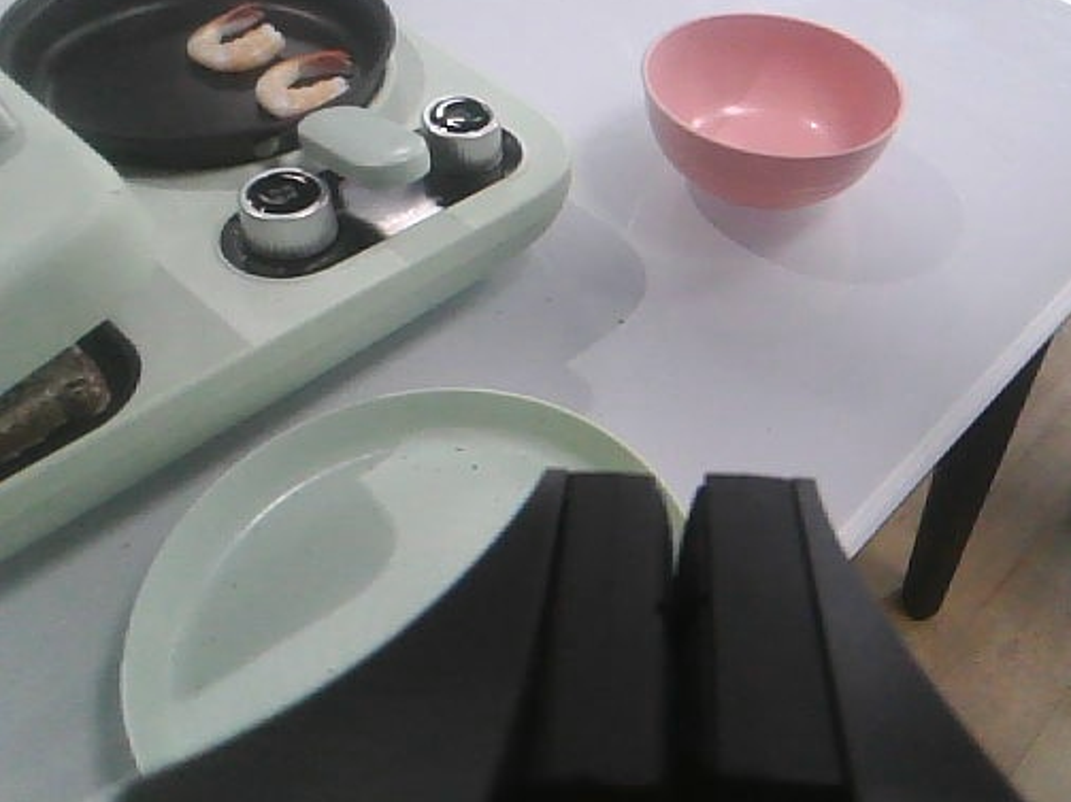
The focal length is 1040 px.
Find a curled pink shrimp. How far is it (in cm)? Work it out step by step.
Pixel: (299, 84)
Edges: (256, 97), (350, 70)
Apparent size = √((350 - 256)² + (97 - 70)²) = 98 px
Physical size ≈ 4.6 cm
Distance = focal length × physical size / apparent size = 1040 × 4.6 / 98 = 48.8 cm
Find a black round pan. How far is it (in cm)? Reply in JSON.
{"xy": [94, 39], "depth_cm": 49.0}
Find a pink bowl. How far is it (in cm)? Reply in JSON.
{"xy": [771, 109], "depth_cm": 57.9}
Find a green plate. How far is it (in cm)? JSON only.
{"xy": [311, 552], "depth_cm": 37.5}
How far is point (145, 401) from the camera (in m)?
0.345
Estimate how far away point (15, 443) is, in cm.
31.9
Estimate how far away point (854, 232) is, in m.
0.545
